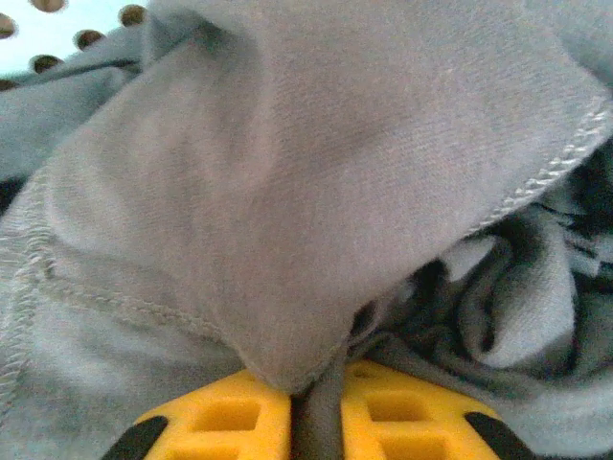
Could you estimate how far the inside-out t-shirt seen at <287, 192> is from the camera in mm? 66 millimetres
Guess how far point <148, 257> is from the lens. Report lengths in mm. 80 millimetres
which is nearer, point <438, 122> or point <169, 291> point <438, 122>
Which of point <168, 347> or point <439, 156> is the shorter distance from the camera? point <439, 156>
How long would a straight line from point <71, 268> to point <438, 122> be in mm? 85 millimetres
